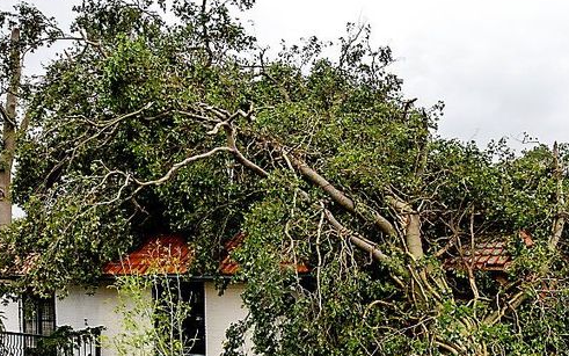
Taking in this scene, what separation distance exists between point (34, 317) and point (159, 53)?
5719 mm

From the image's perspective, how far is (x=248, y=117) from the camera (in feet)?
29.7

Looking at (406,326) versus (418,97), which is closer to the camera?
(406,326)

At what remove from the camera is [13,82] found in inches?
650

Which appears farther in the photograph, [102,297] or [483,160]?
[102,297]

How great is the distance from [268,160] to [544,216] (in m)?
3.95

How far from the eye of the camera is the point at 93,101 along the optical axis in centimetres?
1108

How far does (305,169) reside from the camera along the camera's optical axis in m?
9.06

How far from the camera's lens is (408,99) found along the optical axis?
432 inches

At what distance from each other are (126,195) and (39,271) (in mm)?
1841

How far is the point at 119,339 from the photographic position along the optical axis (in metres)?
10.3

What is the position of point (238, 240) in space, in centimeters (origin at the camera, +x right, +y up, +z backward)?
(-65, -93, -994)

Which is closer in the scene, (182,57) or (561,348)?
(561,348)

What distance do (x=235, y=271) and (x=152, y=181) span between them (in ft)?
5.68

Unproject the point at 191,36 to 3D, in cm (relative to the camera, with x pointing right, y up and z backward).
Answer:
(-162, 255, -1288)

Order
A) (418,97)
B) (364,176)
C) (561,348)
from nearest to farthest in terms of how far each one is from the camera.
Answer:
(561,348), (364,176), (418,97)

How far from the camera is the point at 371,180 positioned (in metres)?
8.94

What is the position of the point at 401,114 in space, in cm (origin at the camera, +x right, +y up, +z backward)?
(197, 107, -1100)

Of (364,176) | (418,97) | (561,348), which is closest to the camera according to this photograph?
(561,348)

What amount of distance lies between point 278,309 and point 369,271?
56.7 inches

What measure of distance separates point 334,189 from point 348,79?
4976mm

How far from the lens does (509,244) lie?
335 inches

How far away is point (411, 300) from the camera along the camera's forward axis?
801 centimetres
